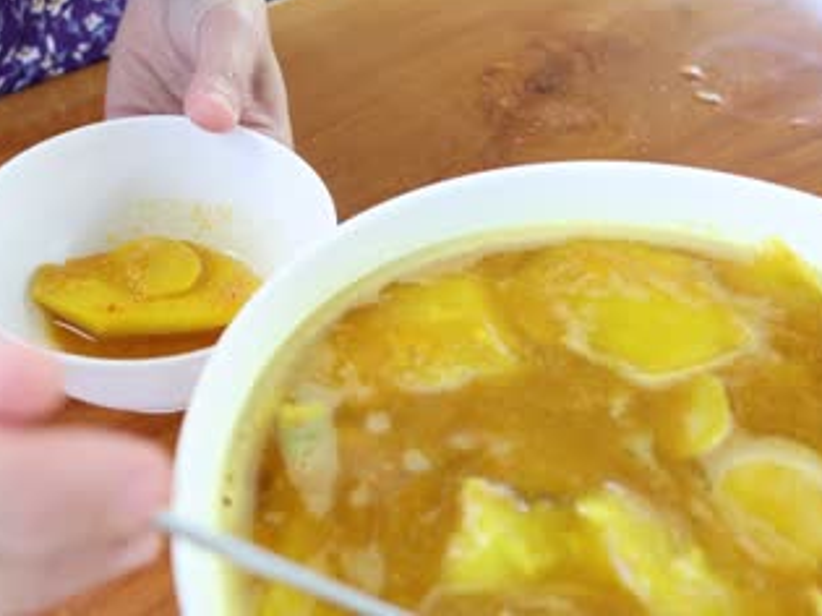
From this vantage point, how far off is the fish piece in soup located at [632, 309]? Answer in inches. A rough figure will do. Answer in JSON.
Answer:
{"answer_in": 18}
